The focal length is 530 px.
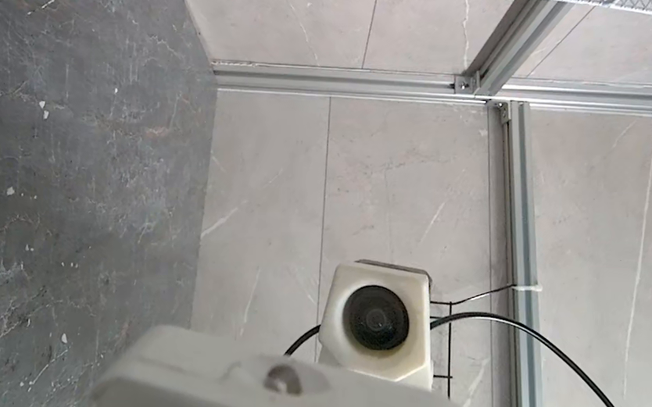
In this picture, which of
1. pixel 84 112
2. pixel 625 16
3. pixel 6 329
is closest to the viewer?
pixel 6 329

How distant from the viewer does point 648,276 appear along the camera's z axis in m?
0.829

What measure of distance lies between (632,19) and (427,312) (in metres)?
0.632

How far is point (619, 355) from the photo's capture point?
809 millimetres

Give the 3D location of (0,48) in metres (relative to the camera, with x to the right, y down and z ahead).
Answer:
(-0.167, -0.075, 0.249)

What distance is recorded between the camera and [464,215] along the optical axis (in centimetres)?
83.8

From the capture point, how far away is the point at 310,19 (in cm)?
68.6

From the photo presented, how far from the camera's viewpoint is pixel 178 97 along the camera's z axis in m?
0.580

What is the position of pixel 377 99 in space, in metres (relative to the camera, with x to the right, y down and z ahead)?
(0.081, -0.163, 0.862)

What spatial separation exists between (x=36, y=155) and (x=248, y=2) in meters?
0.419

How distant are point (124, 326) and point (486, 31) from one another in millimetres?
558

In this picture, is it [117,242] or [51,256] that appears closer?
[51,256]

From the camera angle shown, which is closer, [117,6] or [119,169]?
[117,6]

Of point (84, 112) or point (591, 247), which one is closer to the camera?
point (84, 112)

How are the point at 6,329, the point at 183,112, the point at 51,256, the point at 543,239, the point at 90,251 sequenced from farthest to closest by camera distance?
the point at 543,239
the point at 183,112
the point at 90,251
the point at 51,256
the point at 6,329

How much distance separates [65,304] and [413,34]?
54.9 centimetres

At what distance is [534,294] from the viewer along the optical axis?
0.797 metres

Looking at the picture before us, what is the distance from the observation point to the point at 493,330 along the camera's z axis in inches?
31.93

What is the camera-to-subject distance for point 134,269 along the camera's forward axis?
0.481 meters

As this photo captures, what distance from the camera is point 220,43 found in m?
0.759

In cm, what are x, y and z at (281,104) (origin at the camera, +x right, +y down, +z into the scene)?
(-7.7, -15.7, 85.5)

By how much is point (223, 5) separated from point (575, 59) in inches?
19.79

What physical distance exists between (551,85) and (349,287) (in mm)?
768
